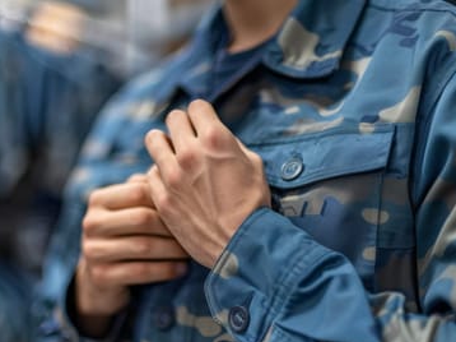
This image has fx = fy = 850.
the jacket chest pocket @ (334, 189), width Answer: ~140 millimetres
